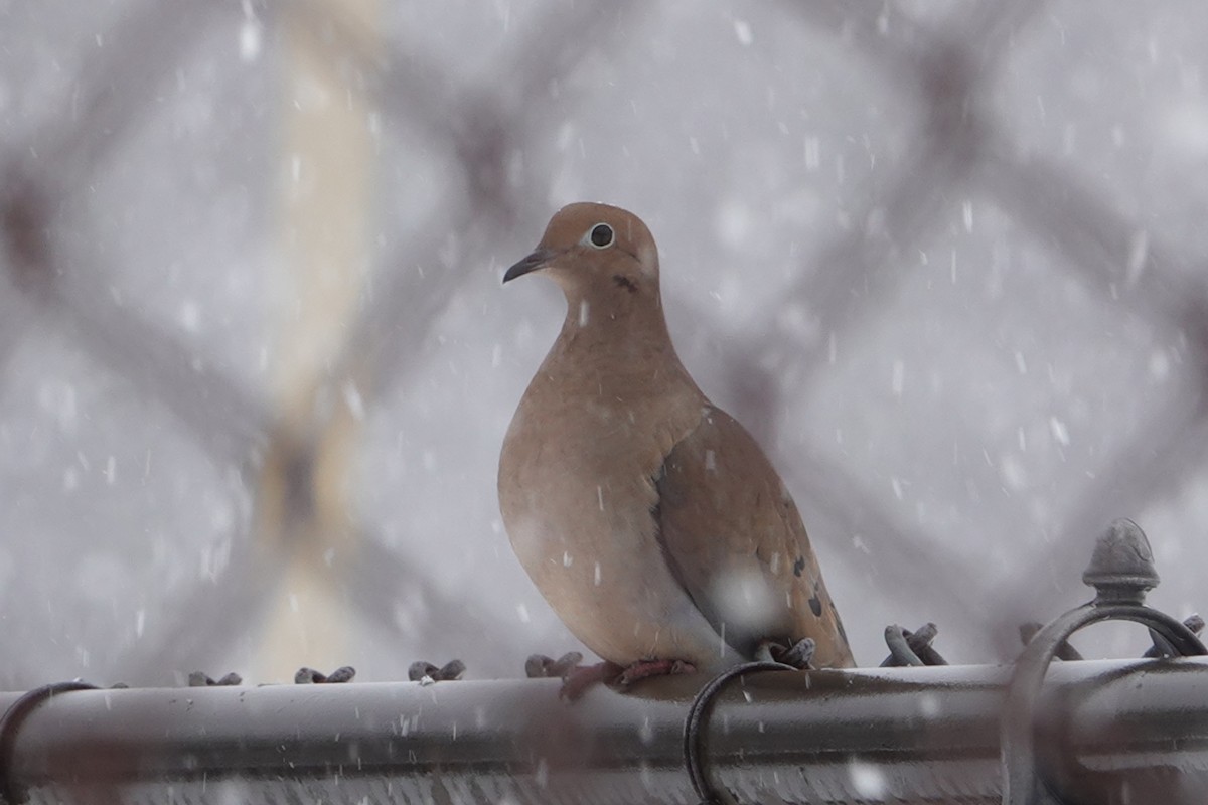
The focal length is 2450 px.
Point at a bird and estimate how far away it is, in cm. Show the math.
Pixel: (650, 482)
Opposite edges: (545, 231), (726, 666)
Span in pixels = sqrt((726 - 545)^2 + (666 - 231)^2) = 471 px
Physical span ≈ 14.5 cm
Depth = focal length * physical span / span in pixels = 2450 * 14.5 / 471 = 75.4 cm
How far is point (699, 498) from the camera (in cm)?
75.1
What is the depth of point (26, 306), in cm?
94.9
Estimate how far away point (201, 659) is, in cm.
93.6
